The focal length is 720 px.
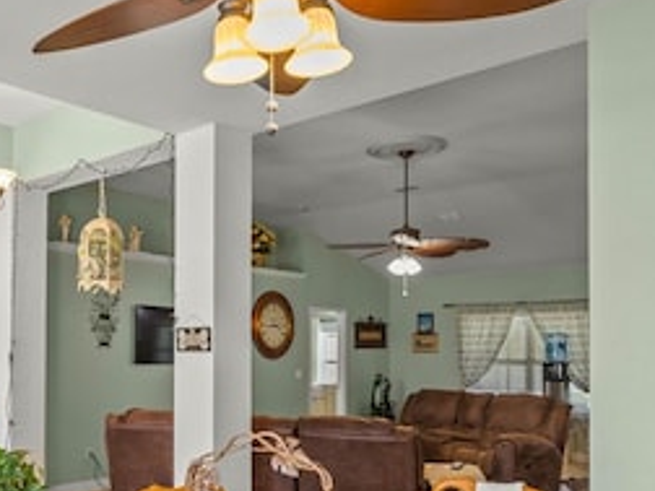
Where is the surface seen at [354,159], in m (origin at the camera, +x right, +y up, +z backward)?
(0.16, 0.66, -6.23)

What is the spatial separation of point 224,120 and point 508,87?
1731 millimetres

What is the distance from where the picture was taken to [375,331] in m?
10.3

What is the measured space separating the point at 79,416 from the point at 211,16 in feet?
15.8

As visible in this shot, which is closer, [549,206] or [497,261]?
[549,206]

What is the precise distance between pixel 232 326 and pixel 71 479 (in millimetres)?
3416

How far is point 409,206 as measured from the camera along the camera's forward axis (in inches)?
311

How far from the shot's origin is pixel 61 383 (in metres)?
6.42

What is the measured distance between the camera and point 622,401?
2833 millimetres

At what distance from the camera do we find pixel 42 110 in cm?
558

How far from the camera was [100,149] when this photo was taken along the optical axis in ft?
16.9

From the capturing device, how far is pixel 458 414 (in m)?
9.02

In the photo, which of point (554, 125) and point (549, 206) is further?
point (549, 206)

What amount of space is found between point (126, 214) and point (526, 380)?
5.64m

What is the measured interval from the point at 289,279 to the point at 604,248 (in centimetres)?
636

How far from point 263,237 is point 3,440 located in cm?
388

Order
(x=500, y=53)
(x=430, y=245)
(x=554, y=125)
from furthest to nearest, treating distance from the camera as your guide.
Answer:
(x=430, y=245), (x=554, y=125), (x=500, y=53)

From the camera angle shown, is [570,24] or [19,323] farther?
[19,323]

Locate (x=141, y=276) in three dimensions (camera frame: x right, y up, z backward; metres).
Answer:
(-1.94, -0.32, -7.33)

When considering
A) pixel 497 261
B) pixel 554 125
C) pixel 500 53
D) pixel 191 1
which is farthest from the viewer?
pixel 497 261

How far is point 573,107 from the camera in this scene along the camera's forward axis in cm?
518

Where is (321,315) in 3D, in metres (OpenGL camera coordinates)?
(-0.14, -0.94, -9.60)

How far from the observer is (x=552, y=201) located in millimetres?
7612
